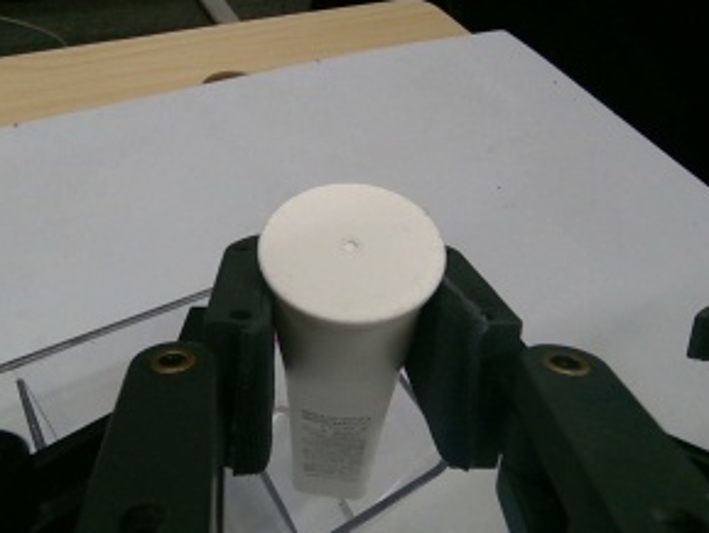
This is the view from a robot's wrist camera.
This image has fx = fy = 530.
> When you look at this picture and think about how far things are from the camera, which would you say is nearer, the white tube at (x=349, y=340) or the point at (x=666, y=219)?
The white tube at (x=349, y=340).
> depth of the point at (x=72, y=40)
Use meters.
1.357 meters.
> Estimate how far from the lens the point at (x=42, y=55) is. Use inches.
13.7 inches.
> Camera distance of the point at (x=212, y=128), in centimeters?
31.1 centimeters.
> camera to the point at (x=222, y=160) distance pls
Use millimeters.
297 millimeters.
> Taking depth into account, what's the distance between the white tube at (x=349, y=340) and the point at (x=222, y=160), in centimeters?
23.3 centimeters.
